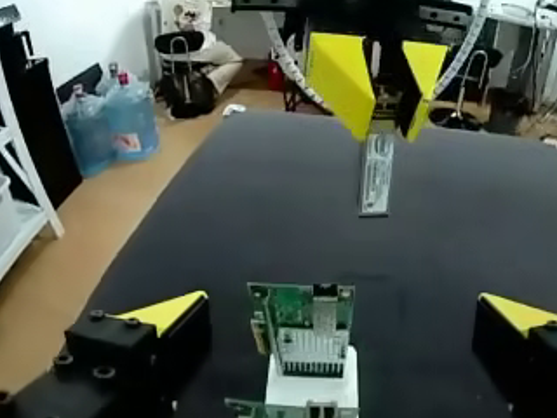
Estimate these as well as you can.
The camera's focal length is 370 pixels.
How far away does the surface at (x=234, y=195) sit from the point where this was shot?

approx. 1.7 ft

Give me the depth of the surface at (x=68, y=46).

approx. 6.1 ft

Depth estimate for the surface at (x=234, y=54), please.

approx. 7.6 ft

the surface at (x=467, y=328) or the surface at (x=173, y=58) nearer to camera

the surface at (x=467, y=328)

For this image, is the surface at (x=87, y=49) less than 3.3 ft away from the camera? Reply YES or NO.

NO

